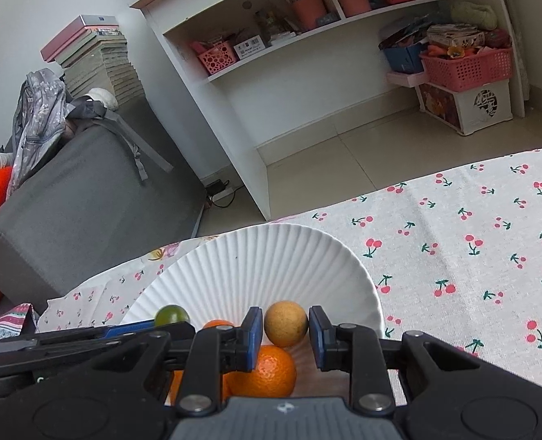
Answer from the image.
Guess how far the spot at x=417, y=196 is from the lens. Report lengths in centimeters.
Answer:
About 22.9 centimeters.
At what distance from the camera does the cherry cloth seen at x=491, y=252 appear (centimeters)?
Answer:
It's about 15.9 centimeters away.
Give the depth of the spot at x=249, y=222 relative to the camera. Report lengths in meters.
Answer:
Around 0.987 meters.
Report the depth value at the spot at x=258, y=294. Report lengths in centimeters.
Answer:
Around 21.0 centimeters.
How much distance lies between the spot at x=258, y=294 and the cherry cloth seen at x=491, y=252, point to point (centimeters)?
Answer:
The distance is about 16.3 centimeters.
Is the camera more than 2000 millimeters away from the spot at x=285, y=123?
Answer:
no
